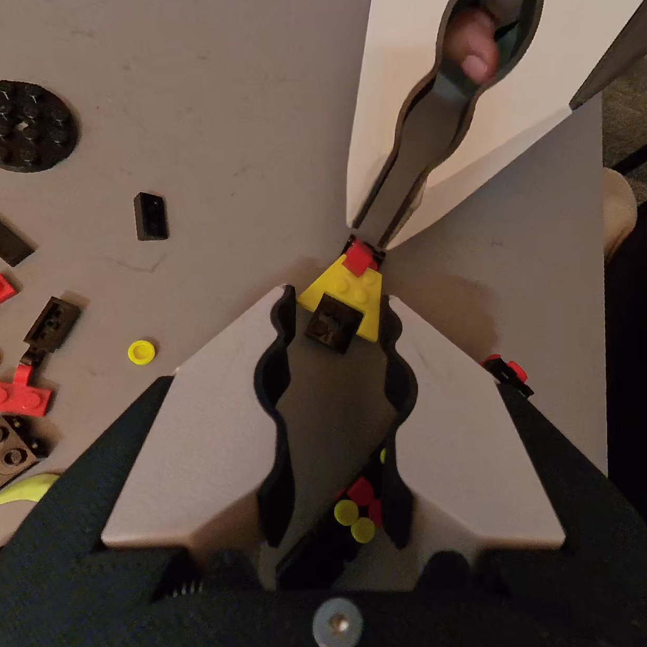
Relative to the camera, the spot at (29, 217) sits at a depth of 145mm.
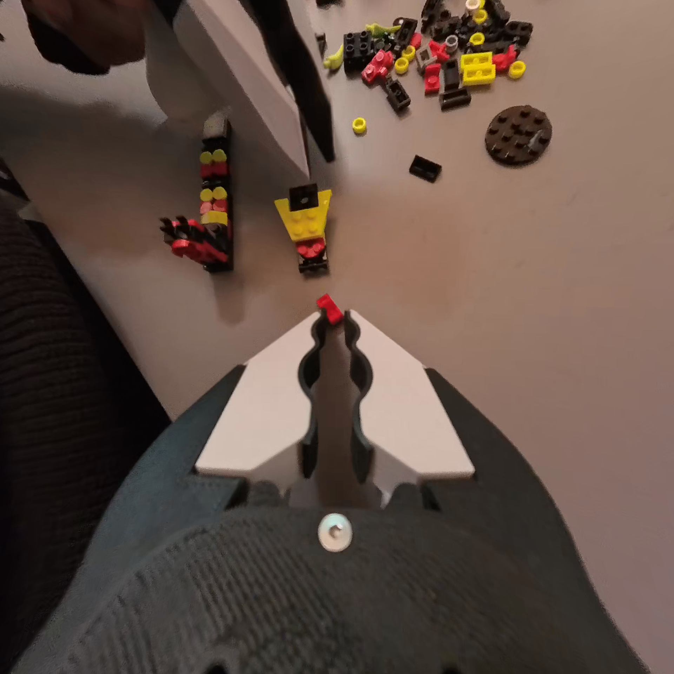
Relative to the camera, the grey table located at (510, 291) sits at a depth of 145mm.
